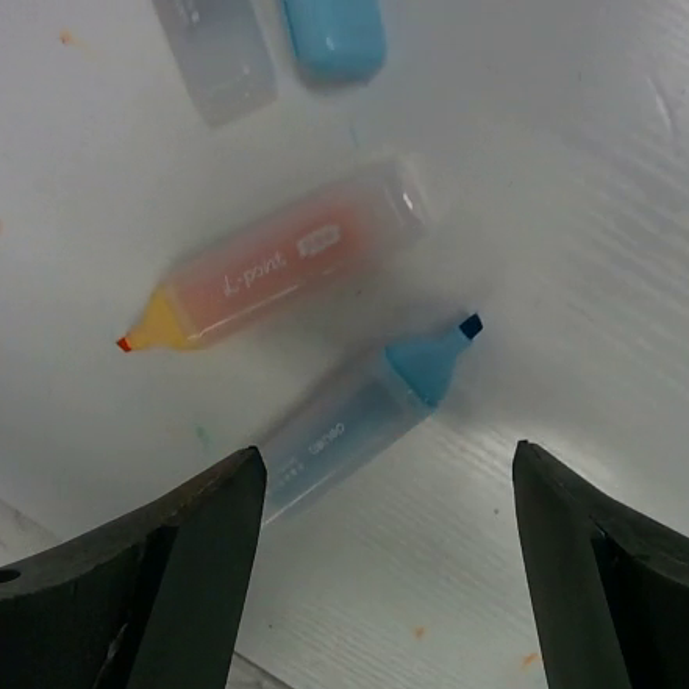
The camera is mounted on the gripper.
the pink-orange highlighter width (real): 23 millimeters
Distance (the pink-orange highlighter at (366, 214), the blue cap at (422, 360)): 42 millimeters
